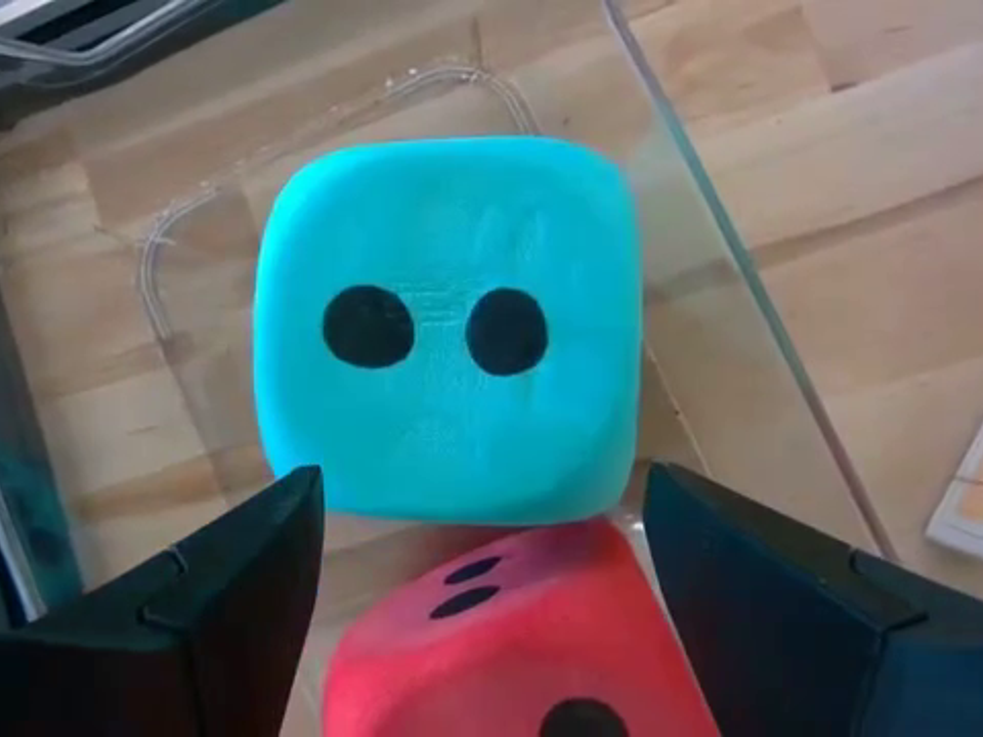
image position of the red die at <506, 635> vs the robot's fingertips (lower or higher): lower
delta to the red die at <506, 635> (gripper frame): right 0.6 cm; down 3.8 cm; forward 0.9 cm
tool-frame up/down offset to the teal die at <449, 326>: up 2.0 cm
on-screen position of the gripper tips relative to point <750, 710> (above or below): above
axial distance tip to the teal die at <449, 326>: 2.9 cm
